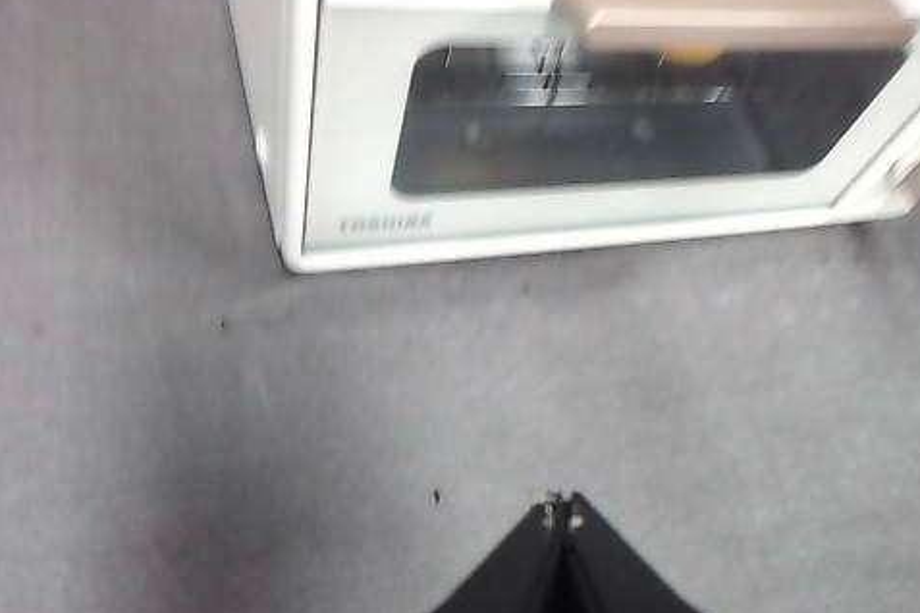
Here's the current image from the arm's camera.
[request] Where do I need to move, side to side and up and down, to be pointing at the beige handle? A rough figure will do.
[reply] right 3 cm and up 7 cm
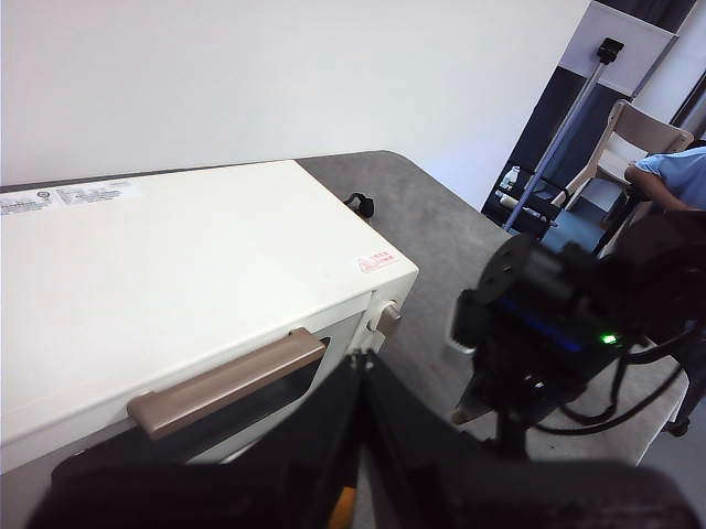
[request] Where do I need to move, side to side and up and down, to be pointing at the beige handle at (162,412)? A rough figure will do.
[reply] left 12 cm and down 11 cm
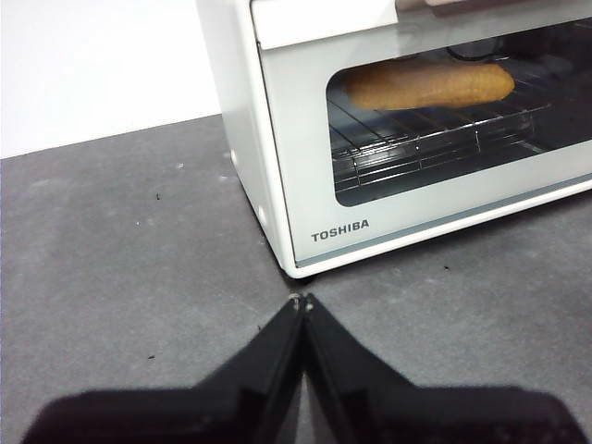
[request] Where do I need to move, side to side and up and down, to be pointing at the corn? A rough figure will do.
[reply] right 8 cm and up 6 cm
